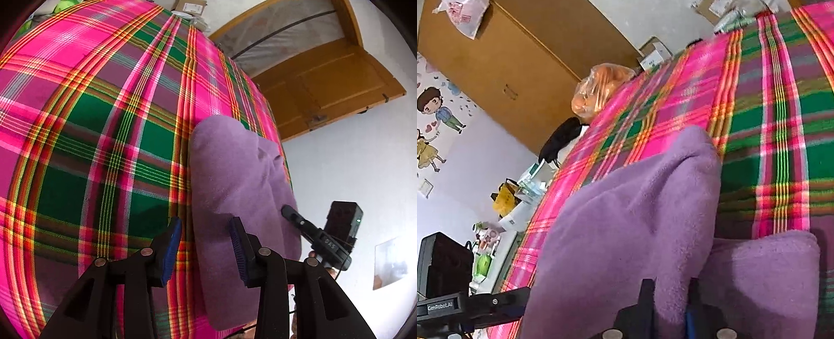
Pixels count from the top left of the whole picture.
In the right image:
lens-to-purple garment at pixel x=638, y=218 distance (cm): 16.8
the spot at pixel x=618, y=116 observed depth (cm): 54.6
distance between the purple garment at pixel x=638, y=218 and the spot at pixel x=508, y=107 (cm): 157.1
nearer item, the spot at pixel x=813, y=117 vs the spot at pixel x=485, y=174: spot at pixel x=813, y=117
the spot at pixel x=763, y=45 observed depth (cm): 32.6
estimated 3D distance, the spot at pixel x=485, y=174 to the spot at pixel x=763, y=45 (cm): 168.1
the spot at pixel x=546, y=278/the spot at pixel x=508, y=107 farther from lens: spot at pixel x=508, y=107
